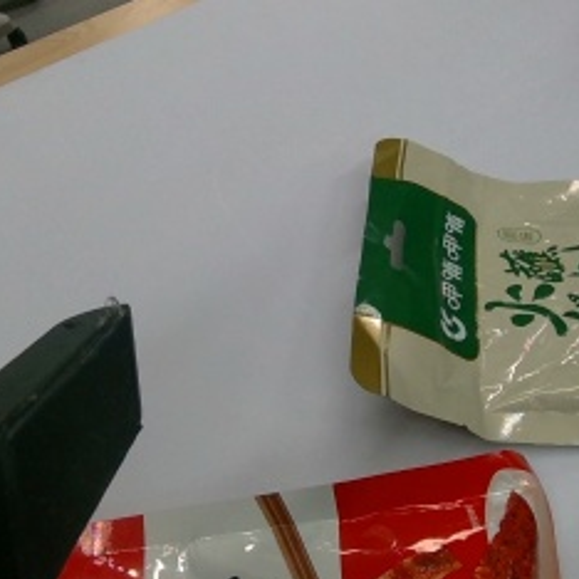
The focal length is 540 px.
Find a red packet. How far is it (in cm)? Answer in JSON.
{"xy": [434, 528], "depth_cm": 14.1}
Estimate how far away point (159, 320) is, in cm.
21.6
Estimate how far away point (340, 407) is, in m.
0.186
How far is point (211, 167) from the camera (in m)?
0.271
